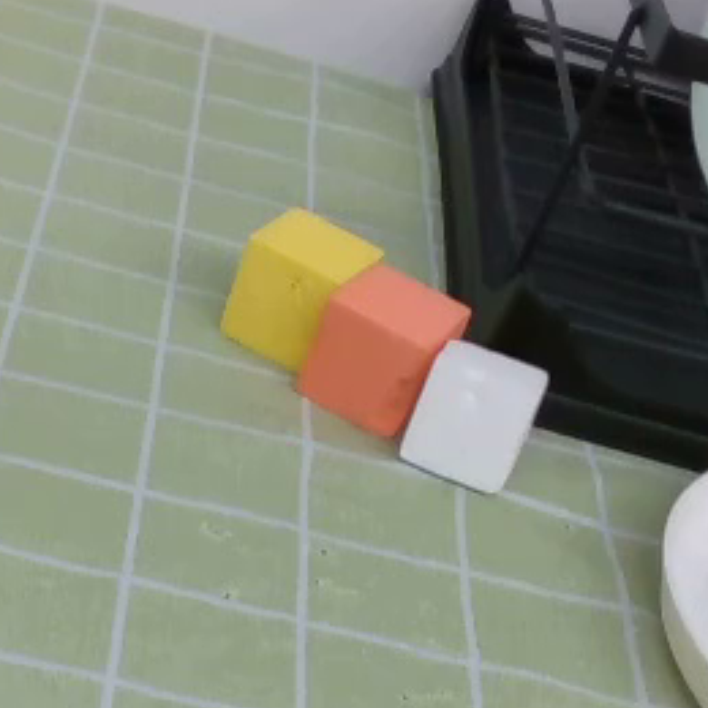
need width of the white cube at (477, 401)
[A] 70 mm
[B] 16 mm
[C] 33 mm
[C] 33 mm
